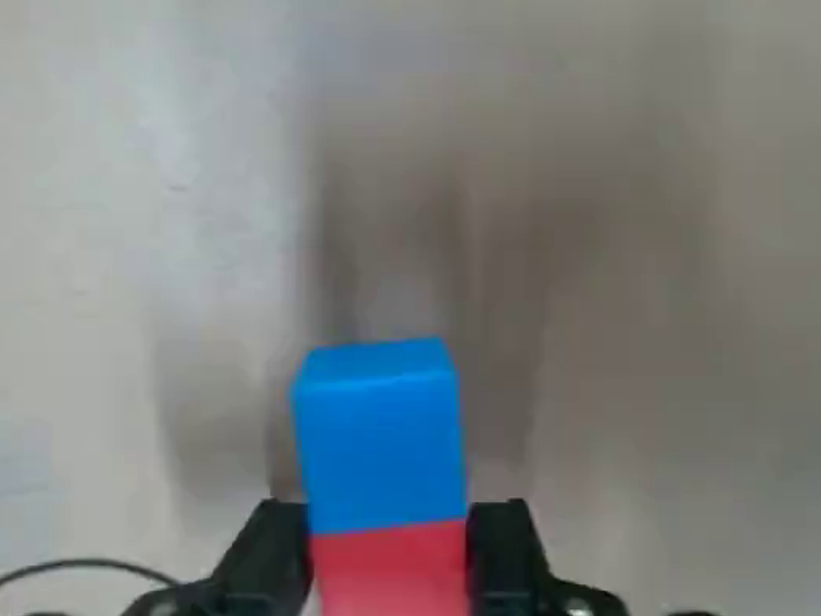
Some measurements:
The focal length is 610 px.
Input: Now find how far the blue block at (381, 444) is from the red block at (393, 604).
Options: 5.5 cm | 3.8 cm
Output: 3.8 cm
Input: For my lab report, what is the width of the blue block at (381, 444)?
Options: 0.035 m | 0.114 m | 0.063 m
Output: 0.035 m
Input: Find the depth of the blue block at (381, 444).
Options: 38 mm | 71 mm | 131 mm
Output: 131 mm
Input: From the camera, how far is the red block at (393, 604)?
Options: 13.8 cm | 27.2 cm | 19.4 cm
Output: 13.8 cm
